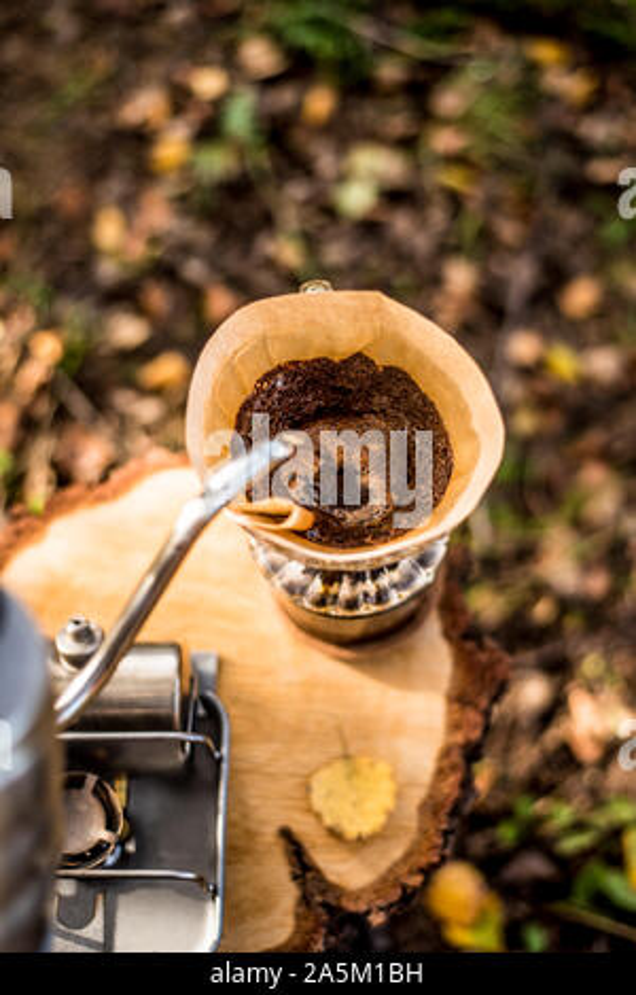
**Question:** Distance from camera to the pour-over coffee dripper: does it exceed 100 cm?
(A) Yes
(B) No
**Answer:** B

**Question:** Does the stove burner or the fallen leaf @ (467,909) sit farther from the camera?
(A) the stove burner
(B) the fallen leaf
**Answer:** B

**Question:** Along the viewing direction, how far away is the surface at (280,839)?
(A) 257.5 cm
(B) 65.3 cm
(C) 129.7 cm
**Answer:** B

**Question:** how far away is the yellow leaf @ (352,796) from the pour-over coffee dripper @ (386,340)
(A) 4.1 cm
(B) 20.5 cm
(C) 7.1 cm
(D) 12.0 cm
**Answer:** B

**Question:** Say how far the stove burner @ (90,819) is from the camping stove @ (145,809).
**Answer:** 2.8 cm.

